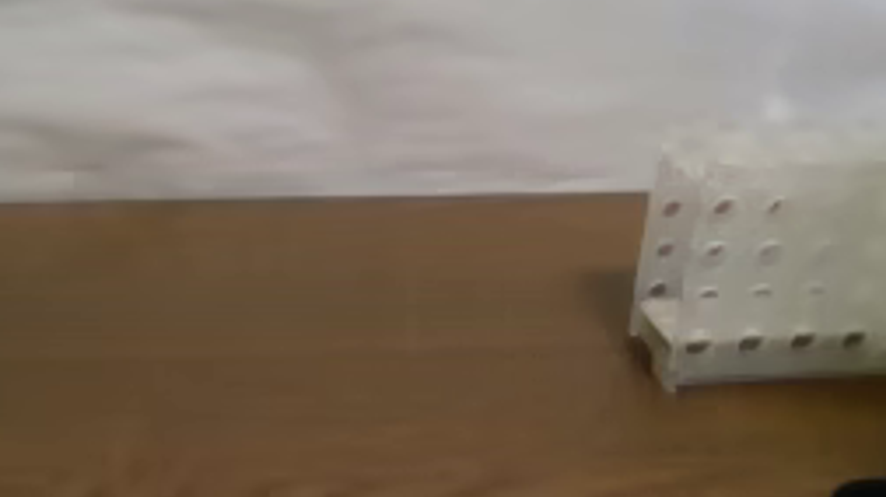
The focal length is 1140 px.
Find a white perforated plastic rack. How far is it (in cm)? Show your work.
Location: (859, 250)
Edges: (882, 131), (882, 369)
Size in the image = 369 - 131 = 238 px
Physical size ≈ 9.9 cm
Depth = focal length · physical size / size in the image = 1140 · 9.9 / 238 = 47.4 cm
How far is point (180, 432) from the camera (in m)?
0.442
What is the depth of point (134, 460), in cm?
42.6
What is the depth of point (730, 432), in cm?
44.2
